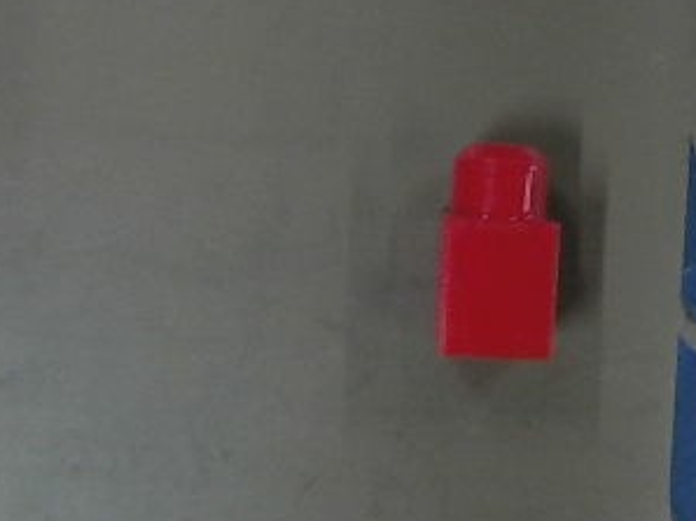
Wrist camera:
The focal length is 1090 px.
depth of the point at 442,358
32.1 cm
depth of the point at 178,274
32.0 cm
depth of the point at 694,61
31.0 cm
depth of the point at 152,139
31.7 cm
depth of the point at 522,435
32.3 cm
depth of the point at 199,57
31.4 cm
